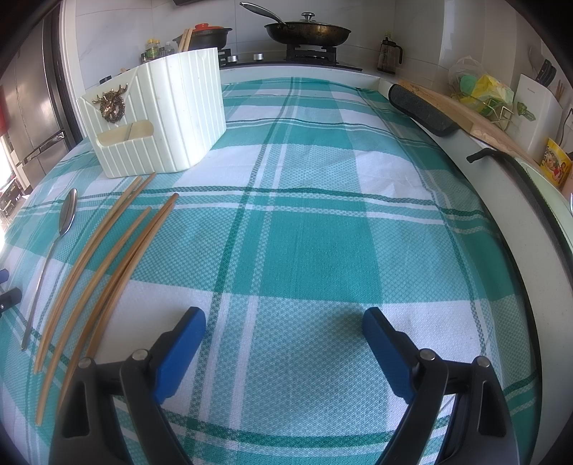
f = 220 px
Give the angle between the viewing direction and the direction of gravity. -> about 41°
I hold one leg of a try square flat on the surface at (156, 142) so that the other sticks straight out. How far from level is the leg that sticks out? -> about 1°
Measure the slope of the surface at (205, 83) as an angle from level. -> about 89°
